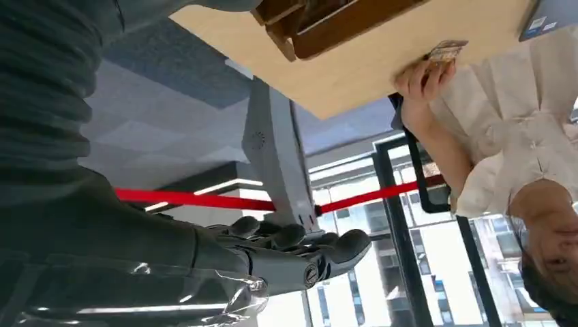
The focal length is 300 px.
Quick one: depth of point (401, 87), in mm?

547

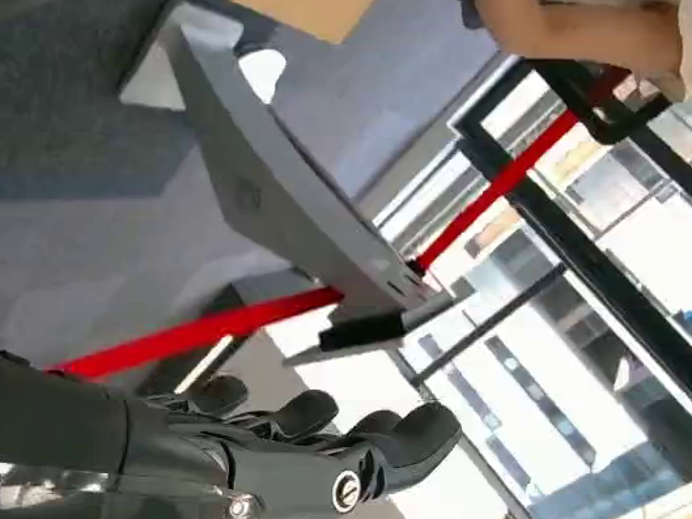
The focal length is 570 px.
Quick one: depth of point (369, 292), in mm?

1256

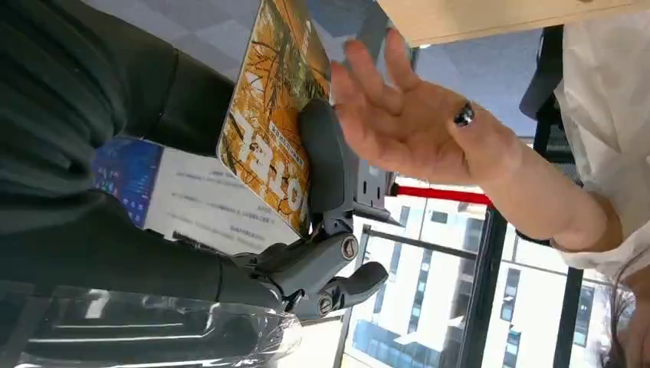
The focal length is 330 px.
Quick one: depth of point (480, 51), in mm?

1828

